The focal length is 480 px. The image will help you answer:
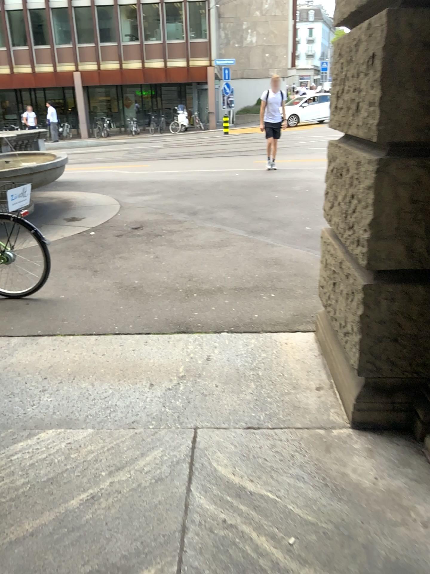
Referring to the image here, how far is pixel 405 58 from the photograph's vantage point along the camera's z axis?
1.73m

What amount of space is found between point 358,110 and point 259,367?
152 centimetres

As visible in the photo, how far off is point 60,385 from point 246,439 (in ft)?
3.73

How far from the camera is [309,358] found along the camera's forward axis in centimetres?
288

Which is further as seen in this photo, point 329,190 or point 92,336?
point 92,336

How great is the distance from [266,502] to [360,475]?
42 cm

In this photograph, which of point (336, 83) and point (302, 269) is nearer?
point (336, 83)

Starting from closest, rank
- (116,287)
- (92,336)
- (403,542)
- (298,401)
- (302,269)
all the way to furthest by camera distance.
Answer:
1. (403,542)
2. (298,401)
3. (92,336)
4. (116,287)
5. (302,269)

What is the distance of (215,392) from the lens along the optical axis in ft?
8.44

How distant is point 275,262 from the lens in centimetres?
464

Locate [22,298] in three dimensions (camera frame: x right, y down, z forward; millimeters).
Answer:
(-1581, 144, 3951)

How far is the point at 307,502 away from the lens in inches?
71.9

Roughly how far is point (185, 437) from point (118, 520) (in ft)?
1.68

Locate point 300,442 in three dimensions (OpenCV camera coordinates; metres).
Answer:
(0.39, 0.72, 2.15)

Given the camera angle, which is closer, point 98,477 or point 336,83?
point 98,477

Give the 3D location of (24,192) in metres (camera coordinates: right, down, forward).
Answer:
(-1.50, -0.70, 3.80)

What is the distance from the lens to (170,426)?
2.29 meters

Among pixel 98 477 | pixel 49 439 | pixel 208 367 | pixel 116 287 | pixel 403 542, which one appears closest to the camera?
pixel 403 542

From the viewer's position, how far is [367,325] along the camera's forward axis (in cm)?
209

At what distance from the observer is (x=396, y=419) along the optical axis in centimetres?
223

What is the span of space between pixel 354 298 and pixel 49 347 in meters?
2.04

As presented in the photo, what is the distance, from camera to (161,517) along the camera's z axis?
5.83ft

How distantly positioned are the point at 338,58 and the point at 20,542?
2.47 meters
